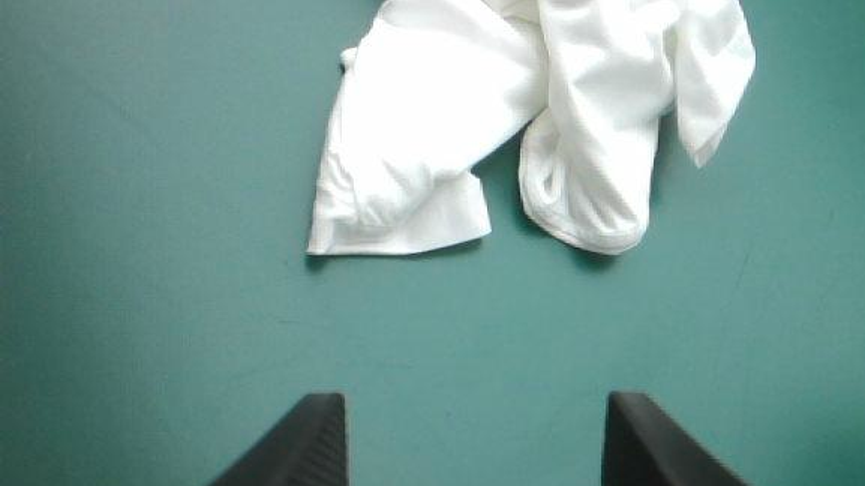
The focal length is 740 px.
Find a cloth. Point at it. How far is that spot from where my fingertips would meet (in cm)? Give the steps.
Where the fingertips would meet: pixel (483, 444), depth ≈ 12.0 cm
Cloth: pixel (580, 30), depth ≈ 30.4 cm
Forward = object depth − fingertip depth = 30.4 − 12.0 = 18.4 cm
Right of the fingertips ≈ 4.2 cm
Down from the fingertips ≈ -12.1 cm
Straight-line distance = √(forward² + right² + down²) = √(18.4² + 4.2² + (-12.1)²) = 22.4 cm
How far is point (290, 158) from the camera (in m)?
0.301
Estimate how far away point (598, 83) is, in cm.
30.6
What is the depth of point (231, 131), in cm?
29.9
